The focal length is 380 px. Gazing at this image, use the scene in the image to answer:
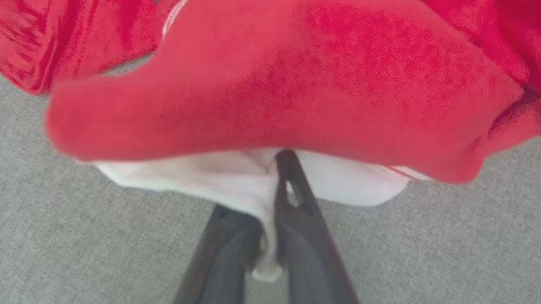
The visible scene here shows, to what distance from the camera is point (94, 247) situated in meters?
0.182

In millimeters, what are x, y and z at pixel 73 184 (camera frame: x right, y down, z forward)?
(-98, 16, 189)

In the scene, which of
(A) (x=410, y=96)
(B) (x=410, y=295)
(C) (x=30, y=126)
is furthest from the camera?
(C) (x=30, y=126)

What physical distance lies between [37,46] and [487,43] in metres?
0.205

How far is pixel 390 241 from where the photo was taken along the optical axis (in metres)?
0.175

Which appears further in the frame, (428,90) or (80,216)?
(80,216)

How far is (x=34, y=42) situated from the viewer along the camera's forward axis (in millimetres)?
187

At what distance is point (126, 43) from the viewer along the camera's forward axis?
189 mm

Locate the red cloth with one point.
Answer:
[313, 34]

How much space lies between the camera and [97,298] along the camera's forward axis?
0.178 meters

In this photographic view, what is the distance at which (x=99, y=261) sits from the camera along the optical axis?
181 millimetres

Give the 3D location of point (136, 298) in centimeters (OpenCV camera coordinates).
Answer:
(-6.1, 6.7, 17.6)

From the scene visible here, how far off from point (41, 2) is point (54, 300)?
14.6 centimetres

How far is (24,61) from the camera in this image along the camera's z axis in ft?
0.612

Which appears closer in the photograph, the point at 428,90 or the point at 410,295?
the point at 428,90

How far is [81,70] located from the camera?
19.0 centimetres

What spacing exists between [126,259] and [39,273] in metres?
0.043

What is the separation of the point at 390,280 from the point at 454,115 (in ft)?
0.304
